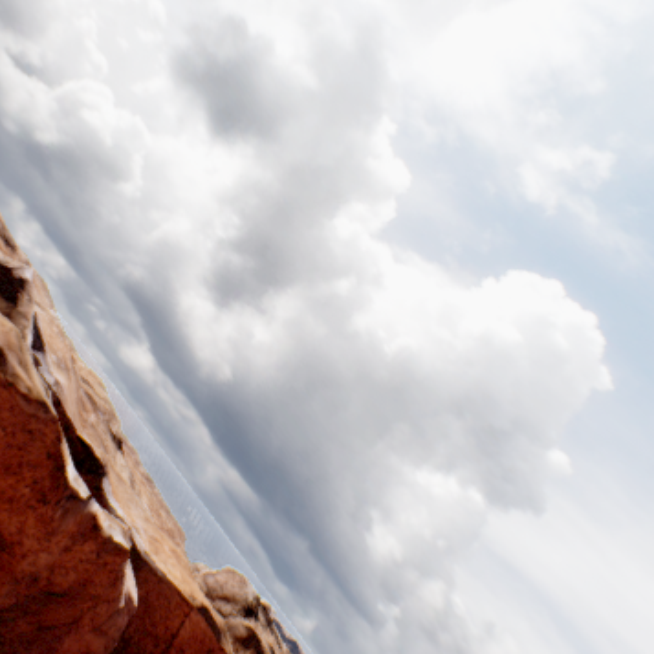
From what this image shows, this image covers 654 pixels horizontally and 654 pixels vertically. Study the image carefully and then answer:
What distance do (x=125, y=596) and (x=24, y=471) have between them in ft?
41.6

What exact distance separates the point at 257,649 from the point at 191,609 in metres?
18.0

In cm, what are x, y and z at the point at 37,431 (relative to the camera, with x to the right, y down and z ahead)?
(-665, 230, 1334)

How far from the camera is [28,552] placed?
52.3 feet

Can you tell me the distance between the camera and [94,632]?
22990 mm

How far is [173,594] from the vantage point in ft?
117

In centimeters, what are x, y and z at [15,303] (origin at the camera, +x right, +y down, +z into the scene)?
(-1507, -124, 2715)

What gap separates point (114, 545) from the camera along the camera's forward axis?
19.5 meters

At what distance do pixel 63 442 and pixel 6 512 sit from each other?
2045 millimetres

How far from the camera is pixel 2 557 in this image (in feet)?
50.6

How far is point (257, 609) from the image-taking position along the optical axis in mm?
57094

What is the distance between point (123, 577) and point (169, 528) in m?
49.1

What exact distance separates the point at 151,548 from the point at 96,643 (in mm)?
14436

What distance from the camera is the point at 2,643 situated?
20.1 meters

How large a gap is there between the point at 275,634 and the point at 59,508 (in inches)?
2306

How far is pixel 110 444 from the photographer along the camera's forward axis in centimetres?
4682

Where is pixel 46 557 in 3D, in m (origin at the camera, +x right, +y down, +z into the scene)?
(-7.94, 6.32, 16.95)

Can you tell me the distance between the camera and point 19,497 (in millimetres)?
14212
